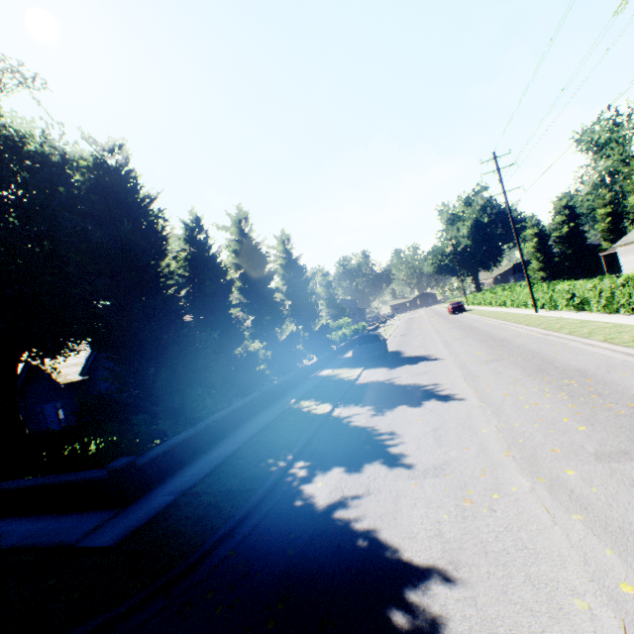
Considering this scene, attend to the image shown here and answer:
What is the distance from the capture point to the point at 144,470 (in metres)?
7.58

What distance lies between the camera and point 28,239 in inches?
441

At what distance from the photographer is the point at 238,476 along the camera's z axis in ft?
22.8

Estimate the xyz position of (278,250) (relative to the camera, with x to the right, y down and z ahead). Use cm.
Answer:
(-294, -516, 2447)

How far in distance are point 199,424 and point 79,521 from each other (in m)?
3.52

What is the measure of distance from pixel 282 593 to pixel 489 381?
27.2 ft

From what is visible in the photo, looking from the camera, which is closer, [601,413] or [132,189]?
[601,413]

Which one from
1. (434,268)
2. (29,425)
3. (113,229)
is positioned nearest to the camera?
(113,229)

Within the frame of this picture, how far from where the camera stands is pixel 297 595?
3533 mm

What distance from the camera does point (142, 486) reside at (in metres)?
7.43

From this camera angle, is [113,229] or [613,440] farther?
[113,229]

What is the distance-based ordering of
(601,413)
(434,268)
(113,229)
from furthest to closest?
(434,268) > (113,229) > (601,413)

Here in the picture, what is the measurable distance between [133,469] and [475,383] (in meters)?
9.54

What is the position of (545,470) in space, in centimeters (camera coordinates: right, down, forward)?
(338, 227, 470)

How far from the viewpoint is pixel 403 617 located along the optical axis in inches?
118

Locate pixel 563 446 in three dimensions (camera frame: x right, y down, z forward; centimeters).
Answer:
(405, 213, 521)

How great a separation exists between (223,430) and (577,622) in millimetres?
9652

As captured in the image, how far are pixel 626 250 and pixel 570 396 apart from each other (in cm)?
3009

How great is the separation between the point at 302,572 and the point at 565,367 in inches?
368

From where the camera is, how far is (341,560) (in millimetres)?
3900

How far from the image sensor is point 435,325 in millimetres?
33875

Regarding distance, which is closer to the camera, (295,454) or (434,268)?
(295,454)

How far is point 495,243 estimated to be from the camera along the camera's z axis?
69688 millimetres
